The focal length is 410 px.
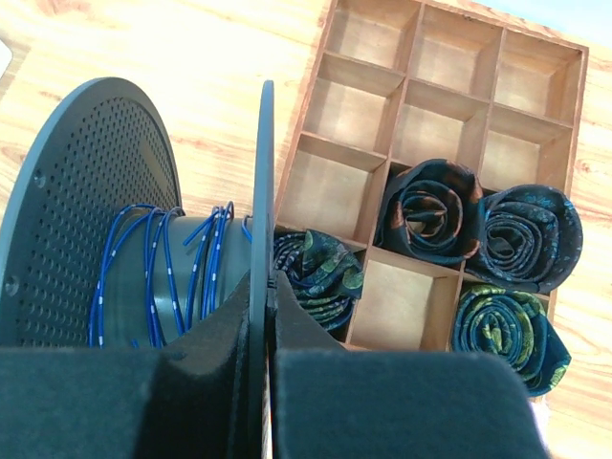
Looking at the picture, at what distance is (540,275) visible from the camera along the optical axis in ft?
1.167

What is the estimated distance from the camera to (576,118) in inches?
15.92

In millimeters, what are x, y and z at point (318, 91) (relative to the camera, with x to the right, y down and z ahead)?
(13, -142, 423)

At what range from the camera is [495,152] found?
437mm

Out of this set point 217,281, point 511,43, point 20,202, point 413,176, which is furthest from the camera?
point 511,43

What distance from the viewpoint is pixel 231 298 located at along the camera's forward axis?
0.113 meters

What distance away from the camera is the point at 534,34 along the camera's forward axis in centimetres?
41.5

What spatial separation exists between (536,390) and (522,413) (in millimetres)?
364

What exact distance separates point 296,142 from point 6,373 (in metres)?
0.343

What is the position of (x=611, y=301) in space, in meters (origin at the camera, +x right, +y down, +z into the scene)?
(0.308, 0.073, 0.430)

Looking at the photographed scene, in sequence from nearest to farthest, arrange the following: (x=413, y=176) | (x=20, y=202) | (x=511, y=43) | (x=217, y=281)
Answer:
(x=20, y=202) < (x=217, y=281) < (x=413, y=176) < (x=511, y=43)

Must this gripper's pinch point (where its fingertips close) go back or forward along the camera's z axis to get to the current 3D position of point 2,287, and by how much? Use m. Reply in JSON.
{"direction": "back", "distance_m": 0.053}

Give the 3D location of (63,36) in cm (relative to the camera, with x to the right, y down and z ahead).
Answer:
(-24.7, -19.7, 40.2)

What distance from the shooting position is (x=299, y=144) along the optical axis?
1.287 ft

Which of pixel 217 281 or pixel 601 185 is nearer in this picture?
pixel 217 281

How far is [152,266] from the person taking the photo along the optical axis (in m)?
0.153

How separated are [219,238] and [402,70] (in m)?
0.324

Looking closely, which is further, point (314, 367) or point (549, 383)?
point (549, 383)

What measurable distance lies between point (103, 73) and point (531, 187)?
0.418m

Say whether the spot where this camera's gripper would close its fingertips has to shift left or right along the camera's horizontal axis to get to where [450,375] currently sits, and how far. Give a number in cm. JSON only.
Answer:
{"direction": "right", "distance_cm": 2.5}

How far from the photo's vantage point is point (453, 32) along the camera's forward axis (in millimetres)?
432

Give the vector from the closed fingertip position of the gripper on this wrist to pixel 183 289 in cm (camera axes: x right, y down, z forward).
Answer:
(-3.2, 0.4, 0.3)

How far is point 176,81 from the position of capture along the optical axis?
0.409 metres

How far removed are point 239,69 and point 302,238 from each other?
19.9cm

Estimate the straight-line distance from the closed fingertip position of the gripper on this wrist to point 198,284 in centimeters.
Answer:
2.7

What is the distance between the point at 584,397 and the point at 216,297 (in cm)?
42.1
